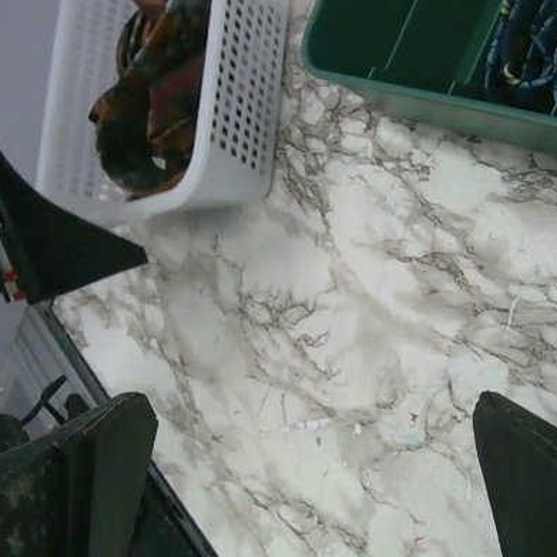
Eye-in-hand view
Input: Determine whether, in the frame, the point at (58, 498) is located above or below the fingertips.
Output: The point at (58, 498) appears below the fingertips in the frame.
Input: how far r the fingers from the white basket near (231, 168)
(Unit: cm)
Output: Distance from the claw tips to the white basket near (231, 168) is estimated at 32 centimeters.
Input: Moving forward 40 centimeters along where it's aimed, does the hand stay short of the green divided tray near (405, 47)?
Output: No.
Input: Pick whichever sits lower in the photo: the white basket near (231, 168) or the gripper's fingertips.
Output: The gripper's fingertips are lower in the photo.
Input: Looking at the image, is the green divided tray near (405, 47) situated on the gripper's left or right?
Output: To reach the green divided tray near (405, 47), the hand has to go right.
